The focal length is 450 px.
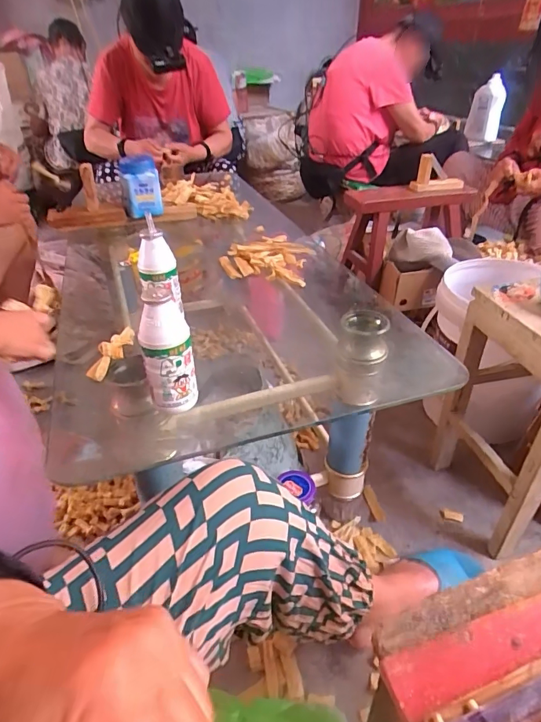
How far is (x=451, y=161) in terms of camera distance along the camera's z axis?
1555mm

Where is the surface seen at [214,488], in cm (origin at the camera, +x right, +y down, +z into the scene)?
(-5.6, 12.6, 44.4)

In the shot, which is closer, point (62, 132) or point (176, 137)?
point (176, 137)

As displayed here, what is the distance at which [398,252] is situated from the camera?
1.24 metres

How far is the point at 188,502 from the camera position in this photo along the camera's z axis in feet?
1.42

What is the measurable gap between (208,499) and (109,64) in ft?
4.65

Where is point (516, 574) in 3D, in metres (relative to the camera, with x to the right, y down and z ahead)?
(0.203, 0.176, 0.367)

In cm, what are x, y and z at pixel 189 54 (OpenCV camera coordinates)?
(-24.8, -93.8, 136.8)

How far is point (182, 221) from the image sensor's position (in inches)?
42.38

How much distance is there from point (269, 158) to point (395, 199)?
47.67 inches

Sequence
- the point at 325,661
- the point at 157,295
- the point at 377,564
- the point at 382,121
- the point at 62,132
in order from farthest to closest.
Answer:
the point at 62,132
the point at 382,121
the point at 377,564
the point at 325,661
the point at 157,295

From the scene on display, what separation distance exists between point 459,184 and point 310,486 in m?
1.01

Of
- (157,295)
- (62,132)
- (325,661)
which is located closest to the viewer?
(157,295)

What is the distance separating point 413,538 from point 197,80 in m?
1.43

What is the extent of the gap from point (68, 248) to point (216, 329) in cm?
60.1

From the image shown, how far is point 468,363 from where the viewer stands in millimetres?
841

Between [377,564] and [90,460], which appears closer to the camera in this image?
[90,460]

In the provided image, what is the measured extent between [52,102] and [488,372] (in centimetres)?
202.3

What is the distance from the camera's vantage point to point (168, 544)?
40.6cm

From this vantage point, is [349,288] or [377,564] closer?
[377,564]

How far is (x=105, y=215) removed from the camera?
100.2 centimetres

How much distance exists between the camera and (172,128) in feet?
4.87

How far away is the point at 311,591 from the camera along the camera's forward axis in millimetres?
532
